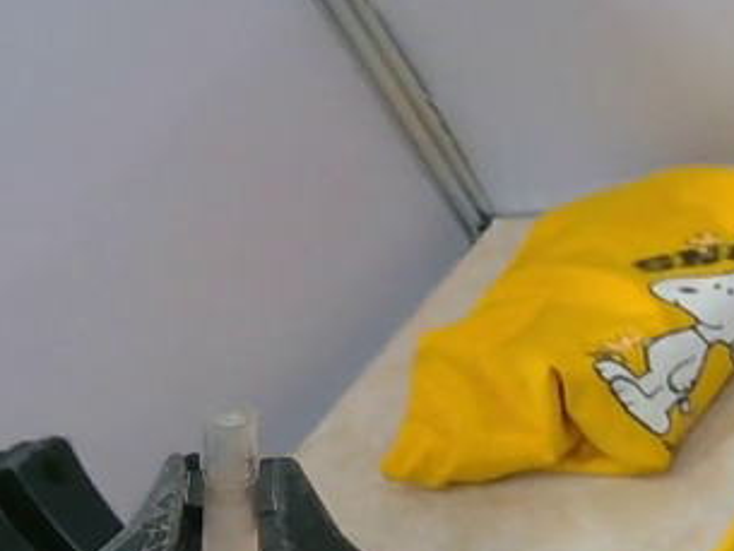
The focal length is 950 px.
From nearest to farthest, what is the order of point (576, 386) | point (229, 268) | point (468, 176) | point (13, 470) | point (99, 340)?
point (13, 470) → point (576, 386) → point (99, 340) → point (229, 268) → point (468, 176)

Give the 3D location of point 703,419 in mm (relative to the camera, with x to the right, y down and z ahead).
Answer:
(210, 91, 608)

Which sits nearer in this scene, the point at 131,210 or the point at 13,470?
the point at 13,470

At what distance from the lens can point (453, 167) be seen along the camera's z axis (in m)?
1.00

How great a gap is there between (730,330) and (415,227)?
1.438 ft

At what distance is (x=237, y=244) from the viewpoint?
877mm

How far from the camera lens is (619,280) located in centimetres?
66.2

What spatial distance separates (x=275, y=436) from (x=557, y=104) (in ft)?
1.30

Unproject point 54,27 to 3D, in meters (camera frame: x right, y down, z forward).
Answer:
(-0.260, -0.205, 0.779)

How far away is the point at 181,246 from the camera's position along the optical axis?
844mm

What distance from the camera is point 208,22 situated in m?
0.86

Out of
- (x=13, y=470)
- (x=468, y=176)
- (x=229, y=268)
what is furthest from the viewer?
(x=468, y=176)

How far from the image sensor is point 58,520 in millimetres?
233

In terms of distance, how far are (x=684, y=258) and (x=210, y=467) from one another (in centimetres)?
58.6

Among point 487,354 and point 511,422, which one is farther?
point 487,354

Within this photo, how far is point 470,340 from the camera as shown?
739 mm

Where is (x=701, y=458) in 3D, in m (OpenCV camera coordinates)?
(0.201, 0.111, 0.584)

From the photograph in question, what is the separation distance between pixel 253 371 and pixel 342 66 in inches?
12.28

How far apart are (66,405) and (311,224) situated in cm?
29.5

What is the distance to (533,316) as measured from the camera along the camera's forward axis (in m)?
0.71

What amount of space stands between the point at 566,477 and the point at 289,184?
0.41m

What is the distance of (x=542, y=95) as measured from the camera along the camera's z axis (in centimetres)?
87.9

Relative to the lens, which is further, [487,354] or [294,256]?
[294,256]
